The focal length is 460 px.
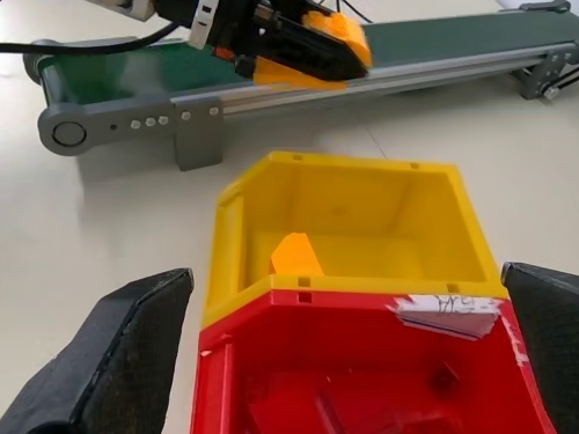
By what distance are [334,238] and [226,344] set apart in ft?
0.478

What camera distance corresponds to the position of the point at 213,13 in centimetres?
30.3

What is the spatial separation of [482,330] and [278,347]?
11.7 cm

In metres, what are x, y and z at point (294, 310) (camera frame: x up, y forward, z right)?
(-0.049, 0.237, 0.003)

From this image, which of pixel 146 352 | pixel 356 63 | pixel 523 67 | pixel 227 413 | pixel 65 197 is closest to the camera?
pixel 146 352

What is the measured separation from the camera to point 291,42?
12.13 inches

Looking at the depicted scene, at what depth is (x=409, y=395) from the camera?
0.274m

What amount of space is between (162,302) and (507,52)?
1.853ft

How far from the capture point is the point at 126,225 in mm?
364

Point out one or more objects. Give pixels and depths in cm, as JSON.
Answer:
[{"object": "joined red bin", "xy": [378, 425], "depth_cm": 25.4}]

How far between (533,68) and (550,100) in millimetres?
56

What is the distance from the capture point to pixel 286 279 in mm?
244

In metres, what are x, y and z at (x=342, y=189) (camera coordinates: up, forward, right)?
(0.020, 0.336, 0.039)

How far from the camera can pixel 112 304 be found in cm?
7.6

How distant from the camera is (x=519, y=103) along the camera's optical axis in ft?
1.921

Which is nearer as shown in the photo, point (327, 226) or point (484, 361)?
point (484, 361)

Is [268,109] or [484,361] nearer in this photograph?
[484,361]

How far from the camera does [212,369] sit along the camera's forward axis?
24.2 cm
